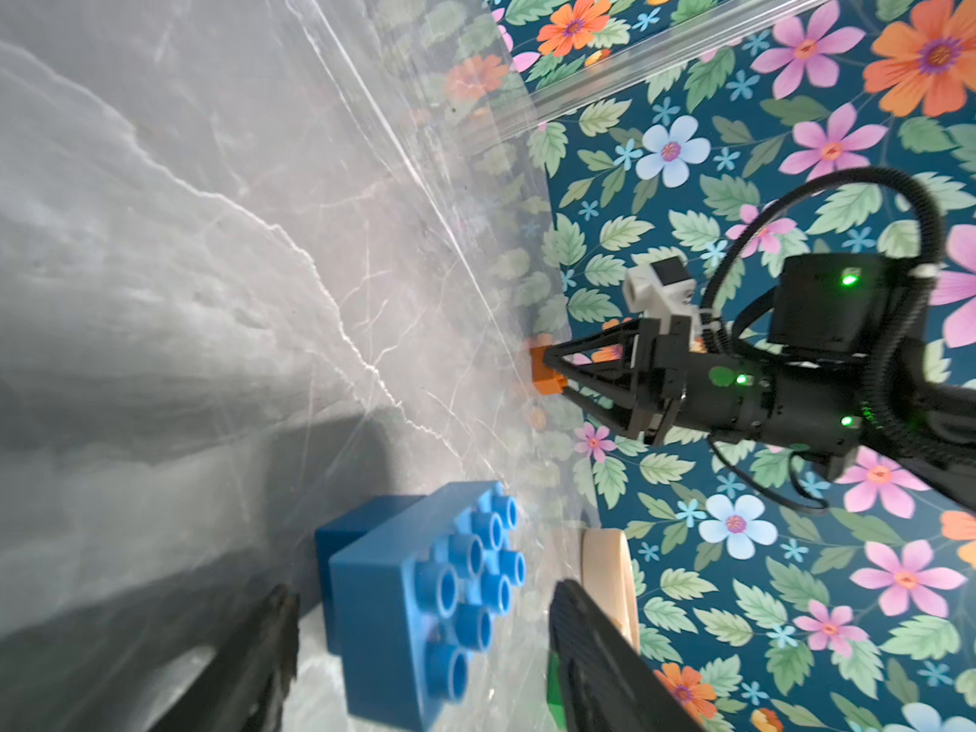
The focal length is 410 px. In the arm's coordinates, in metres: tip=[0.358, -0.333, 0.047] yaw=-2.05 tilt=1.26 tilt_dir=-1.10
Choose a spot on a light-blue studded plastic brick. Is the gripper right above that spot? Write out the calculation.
Light-blue studded plastic brick: pixel (418, 609)
Going straight down, the gripper lands at: (434, 600)
Gap right in the picture ≈ -0.018 m
Gap up in the picture ≈ 0.000 m
Picture right, in the arm's axes = (cos(yaw), sin(yaw)) = (cos(-2.05), sin(-2.05)) = (-0.461, -0.887)
Picture up, in the arm's axes = (-sin(yaw), cos(yaw)) = (0.887, -0.461)
Move = gap right × picture right + gap up × picture up = -0.018 × (-0.461, -0.887) + 0.000 × (0.887, -0.461) = (0.008, 0.016) m
Target = tip + move = (0.358, -0.333) + (0.008, 0.016) = (0.366, -0.317) m
Length of the move = √(0.008² + 0.016²) = 0.018 m
Lined up (within 0.02 m)? 0.018 < 0.02, so yes
